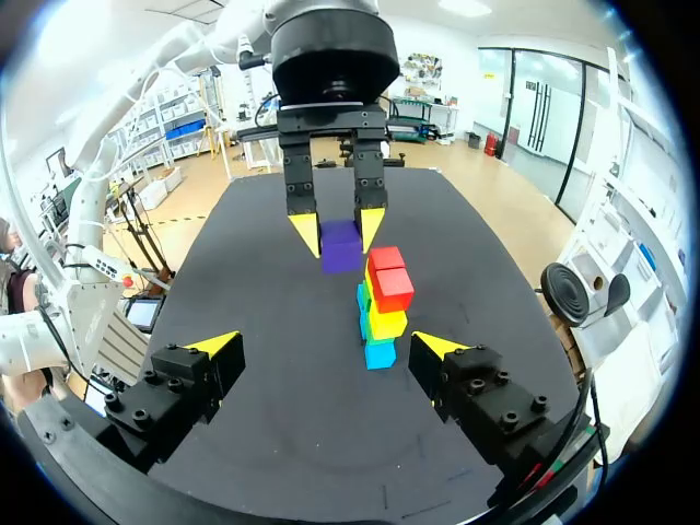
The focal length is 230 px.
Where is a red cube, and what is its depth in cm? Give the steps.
Pixel: (392, 283)
Edges: (389, 269), (397, 310)
Span in the image = √((397 − 389)² + (310 − 269)²) = 42 px
Real span ≈ 3.9 cm
Distance from the camera = focal length × real span ÷ span in the image = 230 × 3.9 ÷ 42 = 21.4 cm
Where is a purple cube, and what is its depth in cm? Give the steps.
Pixel: (341, 241)
Edges: (340, 221), (342, 271)
Span in the image = √((342 − 340)² + (271 − 221)²) = 50 px
Real span ≈ 4.1 cm
Distance from the camera = focal length × real span ÷ span in the image = 230 × 4.1 ÷ 50 = 18.9 cm
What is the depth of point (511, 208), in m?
2.029
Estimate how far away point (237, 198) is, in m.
0.573
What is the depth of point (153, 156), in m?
3.438
